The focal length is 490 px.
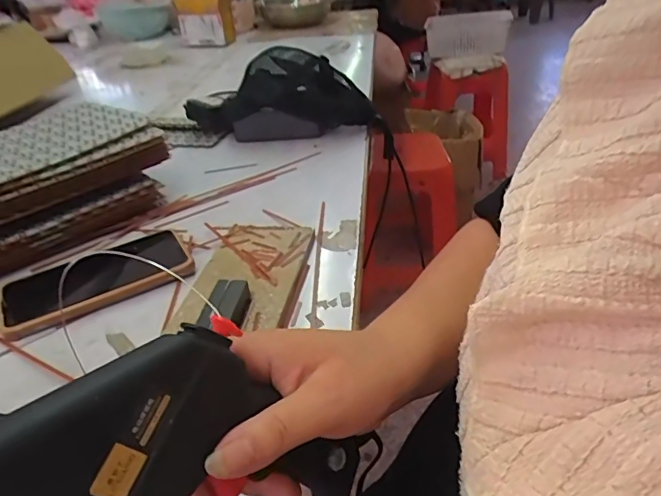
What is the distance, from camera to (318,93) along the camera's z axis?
0.74 m

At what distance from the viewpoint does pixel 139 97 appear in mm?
1027

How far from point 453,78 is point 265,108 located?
1.62 m

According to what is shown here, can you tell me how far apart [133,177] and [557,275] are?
50.2cm

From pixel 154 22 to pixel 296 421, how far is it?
1.61 metres

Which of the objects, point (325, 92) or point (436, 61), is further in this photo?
point (436, 61)

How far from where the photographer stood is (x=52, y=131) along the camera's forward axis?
0.56 meters

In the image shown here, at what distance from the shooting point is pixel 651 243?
167 mm

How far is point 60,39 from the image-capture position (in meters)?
1.39

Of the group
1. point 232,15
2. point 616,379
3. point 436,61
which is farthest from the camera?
point 436,61

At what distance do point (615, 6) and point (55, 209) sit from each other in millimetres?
492

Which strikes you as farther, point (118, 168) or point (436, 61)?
point (436, 61)

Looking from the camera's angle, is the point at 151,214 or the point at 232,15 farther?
the point at 232,15

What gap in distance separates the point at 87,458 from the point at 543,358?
6.48 inches

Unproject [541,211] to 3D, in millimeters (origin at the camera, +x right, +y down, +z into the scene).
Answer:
(88, -15, 205)

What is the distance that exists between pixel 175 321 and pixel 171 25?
1.42 meters

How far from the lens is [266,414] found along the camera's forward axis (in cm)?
21.0

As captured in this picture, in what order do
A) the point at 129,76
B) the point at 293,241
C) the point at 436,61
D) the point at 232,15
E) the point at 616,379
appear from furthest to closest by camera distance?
the point at 436,61
the point at 232,15
the point at 129,76
the point at 293,241
the point at 616,379

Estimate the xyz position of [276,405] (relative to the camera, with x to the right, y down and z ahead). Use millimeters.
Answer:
(-23, 69, 214)

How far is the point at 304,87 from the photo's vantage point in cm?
76.5

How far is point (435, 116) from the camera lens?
202.9 cm

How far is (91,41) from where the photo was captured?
4.690 ft

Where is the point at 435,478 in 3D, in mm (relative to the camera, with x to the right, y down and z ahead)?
(78, 172, 366)
